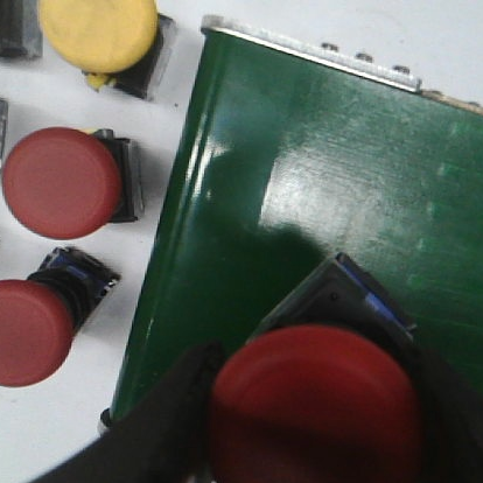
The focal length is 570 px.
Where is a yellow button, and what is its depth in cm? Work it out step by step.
Position in the image: (103, 35)
Endpoints: (47, 36), (154, 36)
Apparent size = 154 - 47 = 107 px
True size ≈ 3.4 cm
Distance = focal length * true size / apparent size = 570 * 3.4 / 107 = 18.1 cm
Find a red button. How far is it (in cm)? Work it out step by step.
Position in the image: (315, 432)
Endpoints: (209, 435), (421, 435)
Apparent size = 421 - 209 = 212 px
True size ≈ 3.8 cm
Distance = focal length * true size / apparent size = 570 * 3.8 / 212 = 10.2 cm
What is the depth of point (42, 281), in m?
0.224
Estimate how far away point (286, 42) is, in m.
0.200
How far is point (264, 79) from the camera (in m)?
0.202
